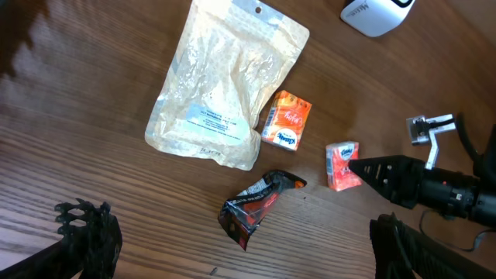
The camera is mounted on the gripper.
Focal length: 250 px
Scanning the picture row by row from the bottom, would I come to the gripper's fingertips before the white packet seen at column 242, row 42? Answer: Yes.
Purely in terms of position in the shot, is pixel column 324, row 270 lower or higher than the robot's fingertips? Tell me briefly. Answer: In the shot, pixel column 324, row 270 appears lower than the robot's fingertips.
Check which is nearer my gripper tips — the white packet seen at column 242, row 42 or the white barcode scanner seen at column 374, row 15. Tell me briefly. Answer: The closer one is the white packet.
